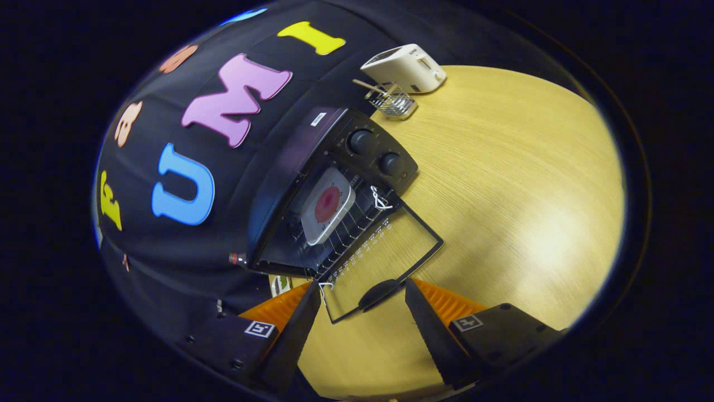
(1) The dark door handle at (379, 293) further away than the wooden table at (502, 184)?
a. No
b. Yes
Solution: b
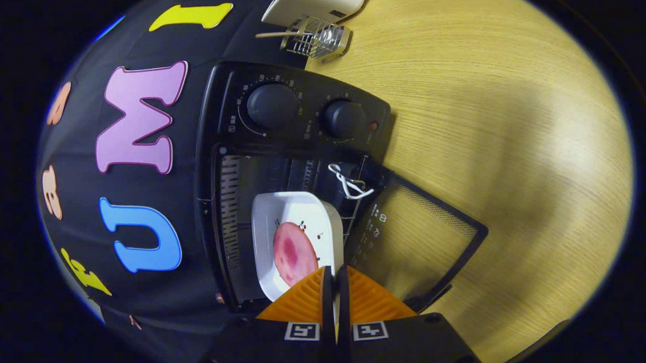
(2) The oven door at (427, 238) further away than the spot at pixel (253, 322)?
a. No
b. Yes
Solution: b
